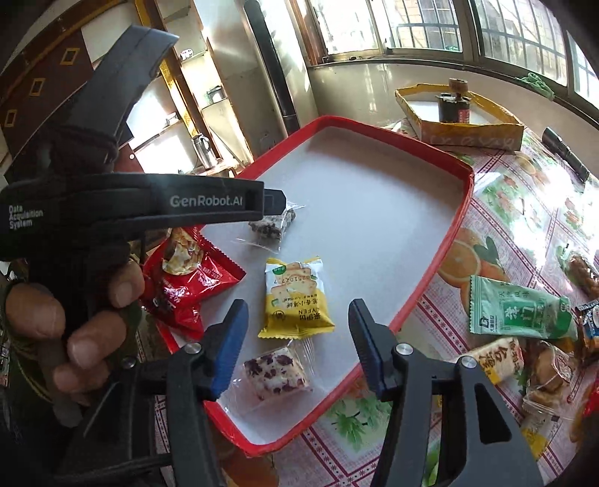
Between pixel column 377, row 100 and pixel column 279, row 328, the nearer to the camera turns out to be pixel column 279, row 328.
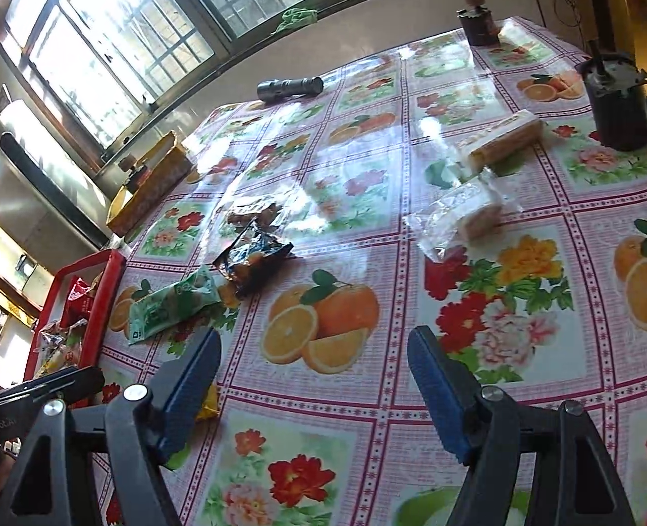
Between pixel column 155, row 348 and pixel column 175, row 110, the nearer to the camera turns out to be pixel column 155, row 348.
